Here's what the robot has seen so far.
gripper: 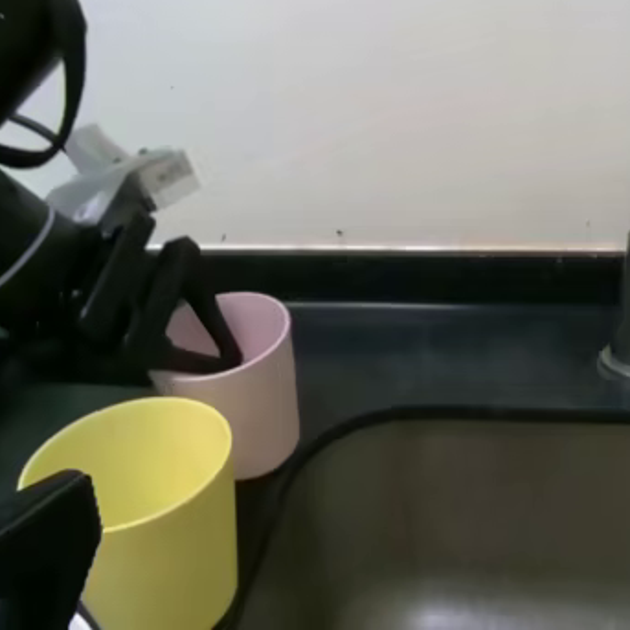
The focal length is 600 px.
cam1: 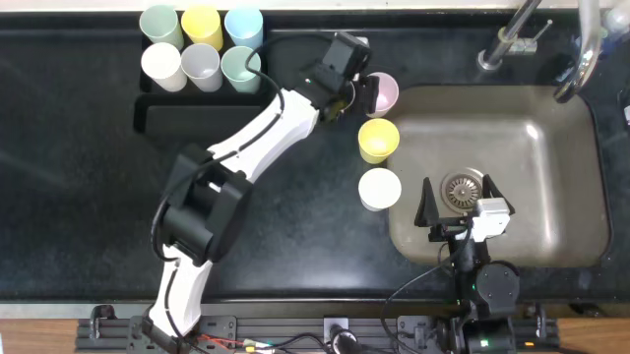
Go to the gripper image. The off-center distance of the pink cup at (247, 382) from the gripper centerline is 73 millimeters left.
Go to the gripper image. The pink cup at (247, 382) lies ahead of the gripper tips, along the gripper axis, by 170 millimeters.
